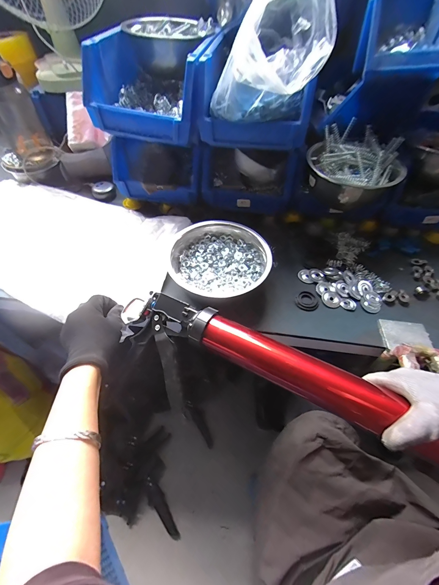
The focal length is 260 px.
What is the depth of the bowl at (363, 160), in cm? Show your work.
Edge pixels: (307, 164), (404, 165)
Actual span ≈ 20.3 cm
Apparent span = √((404 - 307)² + (165 - 164)²) = 97 px
Depth = focal length × actual span / apparent span = 260 × 20.3 / 97 = 54.4 cm
